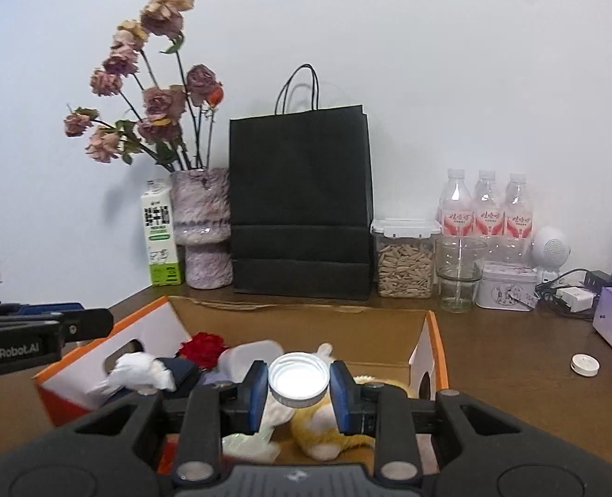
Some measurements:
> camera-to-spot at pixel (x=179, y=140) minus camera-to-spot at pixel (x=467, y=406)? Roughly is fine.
0.52 meters
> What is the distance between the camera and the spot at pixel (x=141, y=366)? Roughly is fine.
0.29 meters
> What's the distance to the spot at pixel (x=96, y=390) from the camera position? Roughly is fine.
0.27 meters
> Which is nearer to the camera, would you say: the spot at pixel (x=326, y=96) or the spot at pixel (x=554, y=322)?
the spot at pixel (x=554, y=322)
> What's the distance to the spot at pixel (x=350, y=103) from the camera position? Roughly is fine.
0.65 meters
